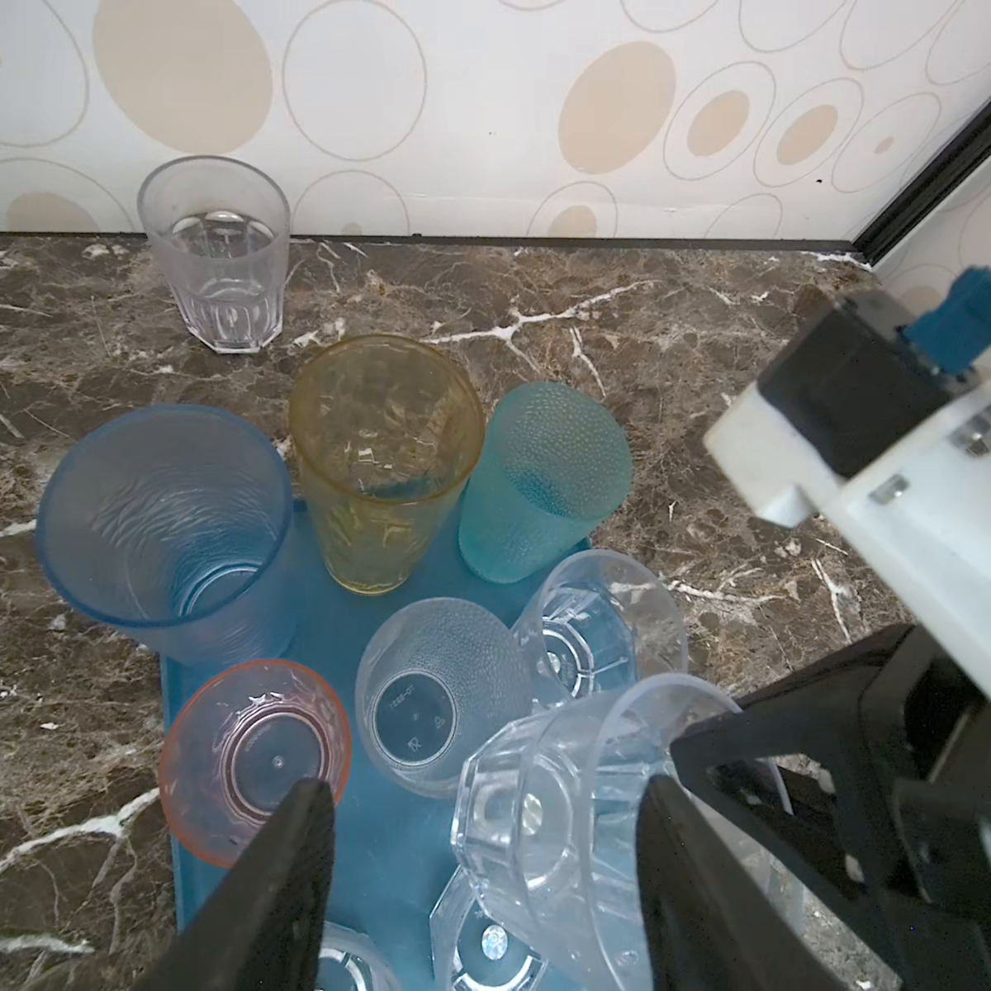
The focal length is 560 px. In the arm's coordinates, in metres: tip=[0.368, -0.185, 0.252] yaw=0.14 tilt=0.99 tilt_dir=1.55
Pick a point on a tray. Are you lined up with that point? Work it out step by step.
Tray: at (392, 827)
Where the gripper would land if lowered vertically: (367, 823)
Error right in the picture ≈ 0.014 m
Error up in the picture ≈ -0.002 m
Picture right, in the arm's axes = (cos(yaw), sin(yaw)) = (cos(0.14), sin(0.14)) = (0.990, 0.140)
Picture up, in the arm's axes = (-sin(yaw), cos(yaw)) = (-0.140, 0.990)
Move = error right × picture right + error up × picture up = 0.014 × (0.990, 0.140) + (-0.002) × (-0.140, 0.990) = (0.014, 0.000) m
New position = tip + move = (0.368, -0.185) + (0.014, 0.000) = (0.382, -0.185) m
Length of the move = √(0.014² + 0.000²) = 0.014 m
Lined up (within 0.02 m)? 0.014 < 0.02, so yes
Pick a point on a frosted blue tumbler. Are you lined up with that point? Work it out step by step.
Frosted blue tumbler: at (161, 483)
Where the gripper would land if lowered vertically: (367, 823)
Error right in the picture ≈ -0.107 m
Error up in the picture ≈ 0.121 m
Picture right, in the arm's axes = (cos(yaw), sin(yaw)) = (cos(0.14), sin(0.14)) = (0.990, 0.140)
Picture up, in the arm's axes = (-sin(yaw), cos(yaw)) = (-0.140, 0.990)
Move = error right × picture right + error up × picture up = -0.107 × (0.990, 0.140) + 0.121 × (-0.140, 0.990) = (-0.123, 0.105) m
New position = tip + move = (0.368, -0.185) + (-0.123, 0.105) = (0.245, -0.080) m
Length of the move = √((-0.123)² + 0.105²) = 0.162 m
Lined up (within 0.02 m)? 0.162 ≥ 0.02, so no
